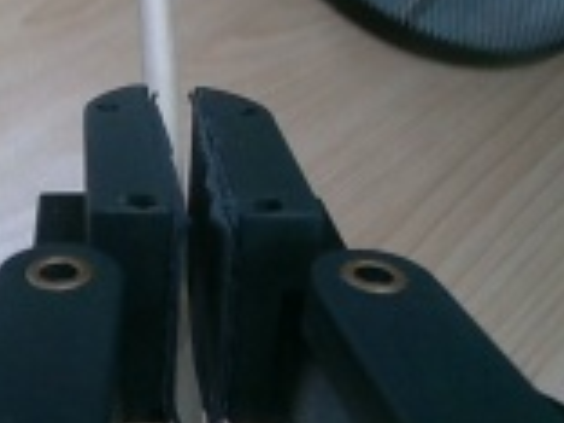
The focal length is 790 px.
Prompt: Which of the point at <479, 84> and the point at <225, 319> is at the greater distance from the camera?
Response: point at <479, 84>

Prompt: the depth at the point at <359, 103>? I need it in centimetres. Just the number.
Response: 34.5

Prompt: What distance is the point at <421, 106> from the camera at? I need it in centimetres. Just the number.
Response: 35.5

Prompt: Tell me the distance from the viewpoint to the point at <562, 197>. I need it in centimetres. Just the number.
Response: 36.2

